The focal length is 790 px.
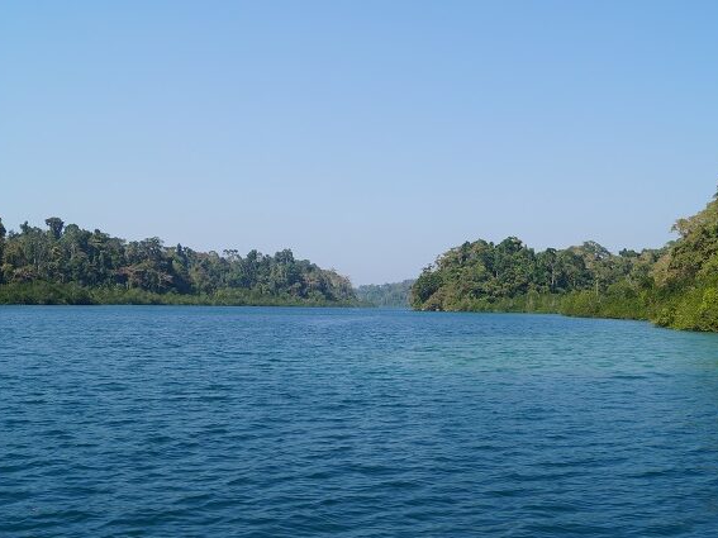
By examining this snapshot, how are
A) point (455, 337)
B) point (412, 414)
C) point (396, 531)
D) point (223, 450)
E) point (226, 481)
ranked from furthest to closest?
point (455, 337), point (412, 414), point (223, 450), point (226, 481), point (396, 531)

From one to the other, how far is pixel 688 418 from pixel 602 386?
7.34m

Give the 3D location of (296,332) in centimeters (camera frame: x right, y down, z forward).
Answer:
(-600, 615, 7731)

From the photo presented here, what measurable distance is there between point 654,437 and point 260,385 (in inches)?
627

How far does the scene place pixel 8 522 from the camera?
1362 cm

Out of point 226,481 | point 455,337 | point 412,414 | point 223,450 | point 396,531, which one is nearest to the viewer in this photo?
point 396,531

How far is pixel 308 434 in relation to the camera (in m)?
21.0

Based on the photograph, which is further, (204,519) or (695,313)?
(695,313)

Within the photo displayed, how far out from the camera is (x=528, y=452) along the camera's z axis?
18658 millimetres

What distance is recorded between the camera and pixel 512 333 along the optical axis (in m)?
73.8

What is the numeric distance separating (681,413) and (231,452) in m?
14.0

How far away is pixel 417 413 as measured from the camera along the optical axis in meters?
24.3

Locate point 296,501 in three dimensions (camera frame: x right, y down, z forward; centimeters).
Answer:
(-114, 429, 1466)

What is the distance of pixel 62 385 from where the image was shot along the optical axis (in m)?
30.8

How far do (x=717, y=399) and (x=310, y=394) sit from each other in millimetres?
14219

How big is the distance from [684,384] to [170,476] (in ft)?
72.4

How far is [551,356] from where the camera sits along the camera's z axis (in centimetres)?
4521

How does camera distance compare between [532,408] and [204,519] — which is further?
[532,408]

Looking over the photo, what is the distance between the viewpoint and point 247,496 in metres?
15.0

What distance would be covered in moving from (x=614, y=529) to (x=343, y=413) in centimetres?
1243

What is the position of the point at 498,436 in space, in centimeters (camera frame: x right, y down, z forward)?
(367, 440, 2068)

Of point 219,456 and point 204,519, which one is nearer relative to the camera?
point 204,519

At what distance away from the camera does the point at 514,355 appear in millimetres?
46552
